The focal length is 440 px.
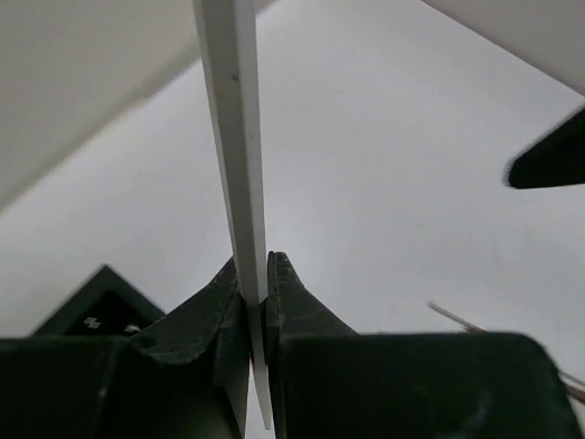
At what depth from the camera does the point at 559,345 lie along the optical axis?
0.474 m

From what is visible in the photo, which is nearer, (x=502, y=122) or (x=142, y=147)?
(x=142, y=147)

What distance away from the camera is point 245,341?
10.9 centimetres

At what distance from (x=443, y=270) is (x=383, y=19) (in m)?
0.403

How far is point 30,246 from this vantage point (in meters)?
0.417

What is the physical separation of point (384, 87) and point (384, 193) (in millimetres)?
169

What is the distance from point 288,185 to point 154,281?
0.181m

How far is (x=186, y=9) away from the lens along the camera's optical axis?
498 mm

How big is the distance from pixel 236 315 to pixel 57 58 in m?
0.382

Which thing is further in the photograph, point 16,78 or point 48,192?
point 48,192

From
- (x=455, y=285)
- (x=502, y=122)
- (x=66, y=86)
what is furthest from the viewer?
(x=502, y=122)

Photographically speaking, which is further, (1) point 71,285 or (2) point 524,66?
(2) point 524,66

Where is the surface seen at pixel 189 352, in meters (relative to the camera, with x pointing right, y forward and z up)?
(-0.016, 0.067, -0.020)

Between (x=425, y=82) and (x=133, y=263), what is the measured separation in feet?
1.511

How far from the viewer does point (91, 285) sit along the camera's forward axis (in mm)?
288

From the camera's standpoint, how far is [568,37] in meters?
0.631

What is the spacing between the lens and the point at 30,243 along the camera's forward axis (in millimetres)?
418

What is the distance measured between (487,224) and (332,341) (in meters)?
0.544

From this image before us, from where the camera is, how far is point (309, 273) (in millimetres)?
459

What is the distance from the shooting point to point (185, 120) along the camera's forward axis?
51.7cm

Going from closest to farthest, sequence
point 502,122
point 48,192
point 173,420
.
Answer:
point 173,420 < point 48,192 < point 502,122

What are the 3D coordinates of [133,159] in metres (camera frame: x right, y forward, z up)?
(-0.177, 0.480, 0.067)

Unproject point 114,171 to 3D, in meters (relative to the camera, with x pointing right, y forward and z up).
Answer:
(-0.195, 0.470, 0.052)
